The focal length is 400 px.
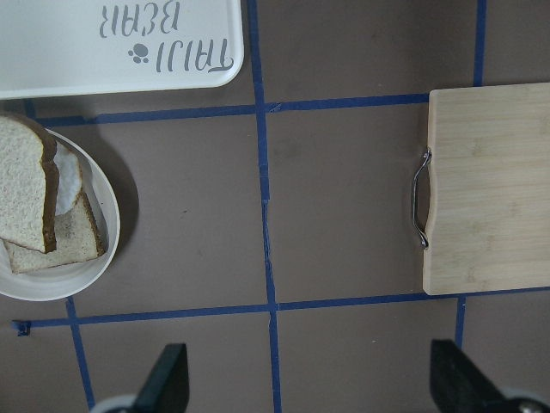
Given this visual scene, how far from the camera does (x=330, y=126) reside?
1.437 feet

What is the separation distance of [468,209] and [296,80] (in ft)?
0.79

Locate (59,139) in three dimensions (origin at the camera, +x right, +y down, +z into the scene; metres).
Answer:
(-0.228, -0.070, 0.420)

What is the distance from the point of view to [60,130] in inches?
17.03

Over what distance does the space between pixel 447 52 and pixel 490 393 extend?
0.40 metres

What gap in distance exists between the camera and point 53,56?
1.341 ft

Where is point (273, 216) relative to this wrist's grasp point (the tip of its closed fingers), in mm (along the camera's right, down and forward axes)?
(-15, -46, 303)

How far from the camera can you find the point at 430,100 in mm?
429

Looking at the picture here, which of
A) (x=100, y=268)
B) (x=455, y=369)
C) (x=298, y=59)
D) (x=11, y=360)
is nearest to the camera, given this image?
(x=455, y=369)

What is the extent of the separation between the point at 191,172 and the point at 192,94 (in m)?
0.08

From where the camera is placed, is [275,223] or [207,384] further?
[207,384]

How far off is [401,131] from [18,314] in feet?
1.66

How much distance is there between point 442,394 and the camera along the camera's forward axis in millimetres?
135

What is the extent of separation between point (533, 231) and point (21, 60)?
58.9 centimetres

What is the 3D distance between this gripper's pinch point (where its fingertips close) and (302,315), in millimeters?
346

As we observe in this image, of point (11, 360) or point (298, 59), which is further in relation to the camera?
point (11, 360)

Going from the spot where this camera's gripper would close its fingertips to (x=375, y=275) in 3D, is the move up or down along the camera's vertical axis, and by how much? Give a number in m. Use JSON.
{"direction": "down", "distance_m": 0.026}

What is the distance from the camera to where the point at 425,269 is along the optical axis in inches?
18.69

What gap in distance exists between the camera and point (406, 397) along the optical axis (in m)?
0.53

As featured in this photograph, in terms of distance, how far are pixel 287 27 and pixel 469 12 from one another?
190 mm

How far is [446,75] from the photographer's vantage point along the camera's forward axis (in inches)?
16.85

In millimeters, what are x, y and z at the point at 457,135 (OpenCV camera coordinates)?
(194, -76, 429)

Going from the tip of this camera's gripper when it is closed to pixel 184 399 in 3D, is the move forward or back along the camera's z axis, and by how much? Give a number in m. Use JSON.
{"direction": "back", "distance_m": 0.020}

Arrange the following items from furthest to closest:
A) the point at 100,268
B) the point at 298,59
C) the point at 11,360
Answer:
the point at 11,360, the point at 100,268, the point at 298,59

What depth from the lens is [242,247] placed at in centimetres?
47.2

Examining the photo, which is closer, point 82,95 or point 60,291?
point 82,95

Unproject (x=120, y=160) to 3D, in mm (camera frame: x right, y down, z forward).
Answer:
(-172, -51, 442)
